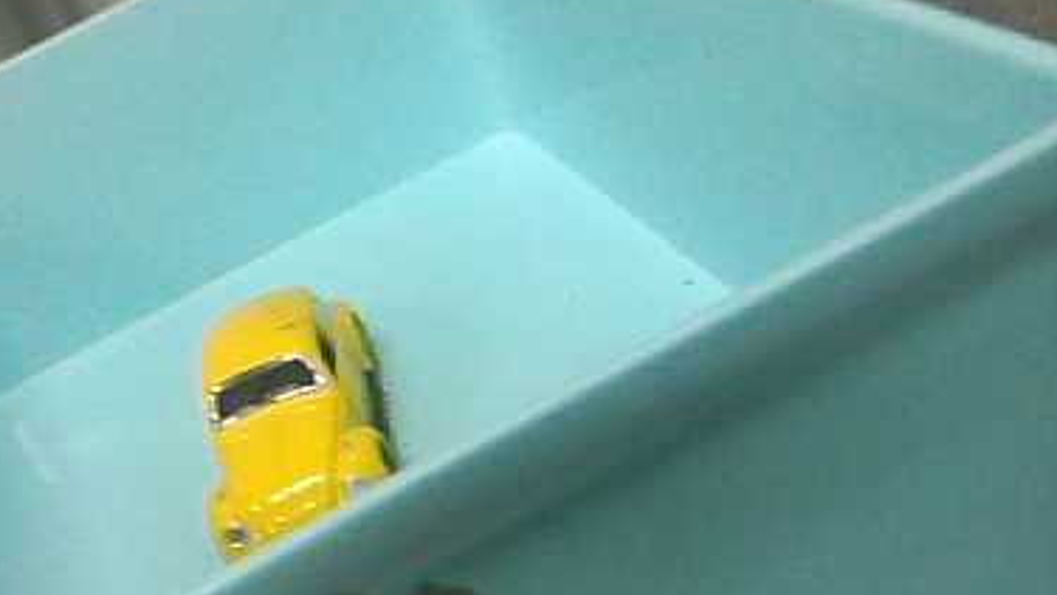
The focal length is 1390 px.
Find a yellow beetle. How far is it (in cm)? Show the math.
Position in the image: (291, 399)
Opposite edges: (209, 427), (381, 416)
Size in the image = √((381 - 209)² + (427 - 416)²) = 172 px
Real size ≈ 4.4 cm
Distance = focal length × real size / size in the image = 1390 × 4.4 / 172 = 35.6 cm
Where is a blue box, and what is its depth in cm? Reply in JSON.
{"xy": [706, 235], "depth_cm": 35.4}
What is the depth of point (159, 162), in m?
0.453
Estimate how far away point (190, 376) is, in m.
0.430
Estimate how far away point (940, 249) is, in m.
0.187
